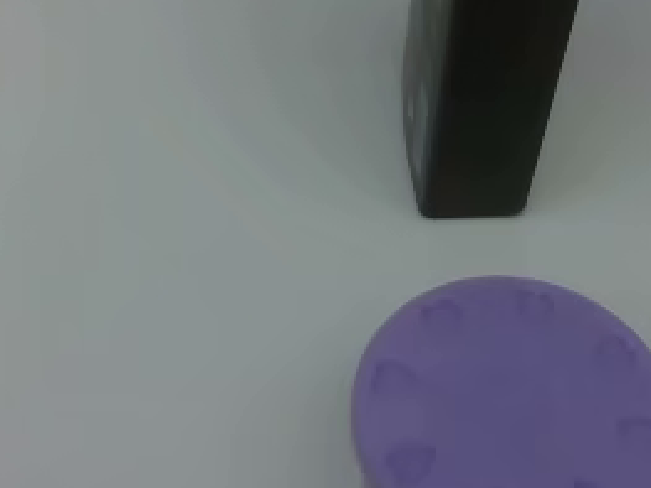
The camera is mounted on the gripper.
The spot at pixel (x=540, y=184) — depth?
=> around 46cm
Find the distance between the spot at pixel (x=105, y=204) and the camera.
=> around 45cm
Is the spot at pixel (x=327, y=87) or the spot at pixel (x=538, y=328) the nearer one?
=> the spot at pixel (x=538, y=328)
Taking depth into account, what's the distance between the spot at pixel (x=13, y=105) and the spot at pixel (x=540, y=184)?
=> around 17cm
